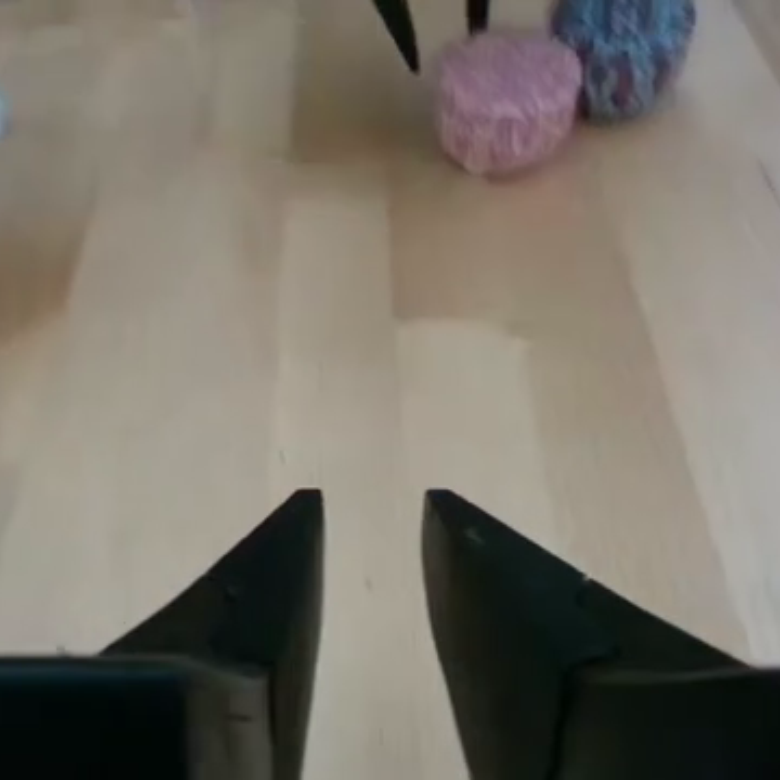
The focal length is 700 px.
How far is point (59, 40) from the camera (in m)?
0.434
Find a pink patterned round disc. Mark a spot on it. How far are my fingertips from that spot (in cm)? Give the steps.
Where the fingertips would meet: pixel (370, 520), depth ≈ 11.0 cm
Pink patterned round disc: pixel (508, 74), depth ≈ 29.7 cm
Ahead = object depth - fingertip depth = 29.7 - 11.0 = 18.7 cm
Right of the fingertips ≈ 7.6 cm
Down from the fingertips ≈ -15.7 cm
Straight-line distance = sqrt(ahead^2 + right^2 + down^2) = sqrt(18.7^2 + 7.6^2 + (-15.7)^2) = 25.6 cm
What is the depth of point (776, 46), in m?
0.355
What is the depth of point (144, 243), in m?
0.324
